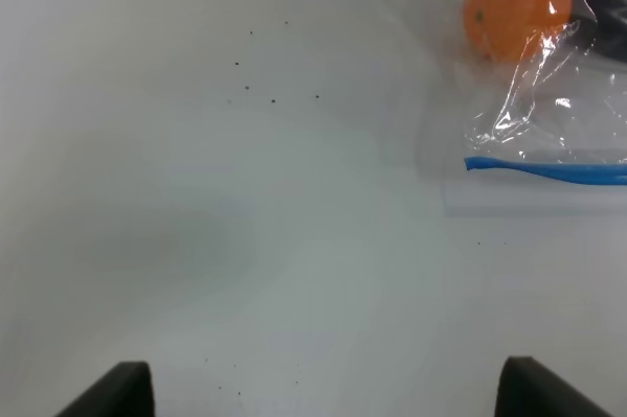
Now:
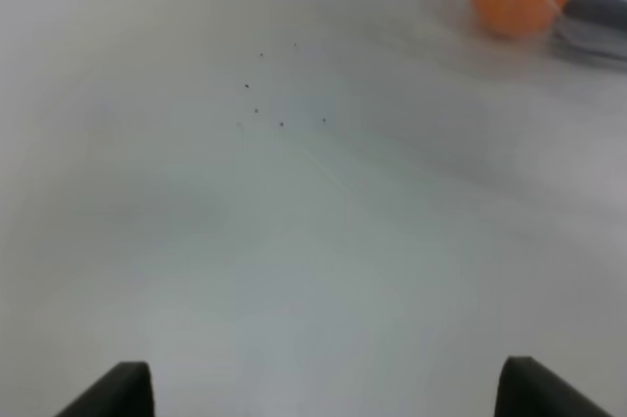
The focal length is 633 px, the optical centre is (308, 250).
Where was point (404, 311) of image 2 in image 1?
[403, 286]
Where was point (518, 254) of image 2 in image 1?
[520, 227]
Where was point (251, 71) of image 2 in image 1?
[242, 48]
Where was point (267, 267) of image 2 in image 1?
[260, 242]
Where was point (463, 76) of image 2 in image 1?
[459, 52]
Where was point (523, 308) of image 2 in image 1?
[526, 281]
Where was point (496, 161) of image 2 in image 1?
[495, 135]
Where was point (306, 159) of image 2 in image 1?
[299, 135]
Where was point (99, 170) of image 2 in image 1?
[85, 147]
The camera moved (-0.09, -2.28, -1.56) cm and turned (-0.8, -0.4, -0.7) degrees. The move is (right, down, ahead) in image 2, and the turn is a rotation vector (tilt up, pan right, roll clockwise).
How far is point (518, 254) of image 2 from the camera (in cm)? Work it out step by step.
In image 1: (520, 227)
Lens distortion: small
Without the rotation = (520, 227) rotated by (0.8, 0.4, 0.7) degrees = (525, 221)
Disparity in y = 221 − 254 = -33 px
Pixels from centre = 221 − 250 = -29 px
Depth = (focal length × move down − pixels from centre × move ahead) ÷ disparity = (633 × (-2.28) − (-29) × (-1.56)) ÷ (-33) = (-1443.24 − 45.24) ÷ (-33) = -1488.48 ÷ (-33) = 45.1 cm
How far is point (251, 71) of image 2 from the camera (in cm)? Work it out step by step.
In image 1: (242, 48)
Lens distortion: small
Without the rotation = (242, 48) rotated by (0.8, 0.4, 0.7) degrees = (249, 38)
Disparity in y = 38 − 71 = -33 px
Pixels from centre = 38 − 250 = -212 px
Depth = (focal length × move down − pixels from centre × move ahead) ÷ disparity = (633 × (-2.28) − (-212) × (-1.56)) ÷ (-33) = (-1443.24 − 330.72) ÷ (-33) = -1773.96 ÷ (-33) = 53.8 cm
